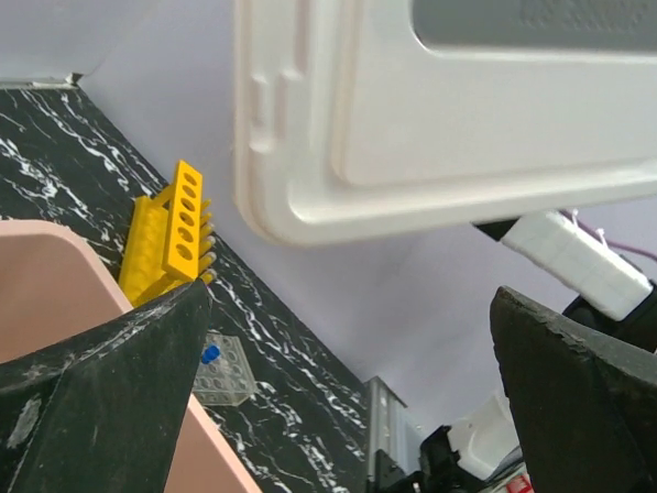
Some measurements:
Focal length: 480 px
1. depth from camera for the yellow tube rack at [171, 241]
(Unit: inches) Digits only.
20.0
